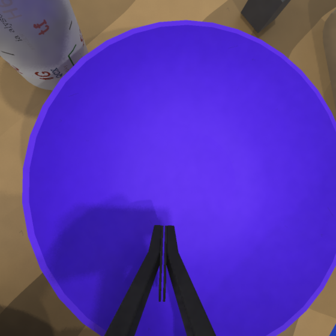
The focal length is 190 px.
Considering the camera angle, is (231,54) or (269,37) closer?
(231,54)

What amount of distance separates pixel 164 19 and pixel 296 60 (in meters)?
0.13

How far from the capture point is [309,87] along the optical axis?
12.4 cm

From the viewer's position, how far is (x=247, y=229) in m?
0.15

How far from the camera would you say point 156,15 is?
16.3 centimetres

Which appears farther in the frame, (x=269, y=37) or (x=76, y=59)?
(x=269, y=37)

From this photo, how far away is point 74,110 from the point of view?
0.365ft

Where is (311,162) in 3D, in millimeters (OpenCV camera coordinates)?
(102, -4, 136)

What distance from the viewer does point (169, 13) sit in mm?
165

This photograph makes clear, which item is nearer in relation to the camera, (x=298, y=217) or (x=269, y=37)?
(x=298, y=217)

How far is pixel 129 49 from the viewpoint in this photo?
114 mm

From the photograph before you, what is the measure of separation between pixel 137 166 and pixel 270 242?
0.11 m

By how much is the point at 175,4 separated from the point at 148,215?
0.588 feet

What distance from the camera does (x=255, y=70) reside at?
0.13m

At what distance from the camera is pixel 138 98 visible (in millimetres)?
136

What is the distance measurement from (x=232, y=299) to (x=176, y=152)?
107 millimetres

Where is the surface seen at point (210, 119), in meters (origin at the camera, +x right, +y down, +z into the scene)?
(0.035, -0.039, 0.156)
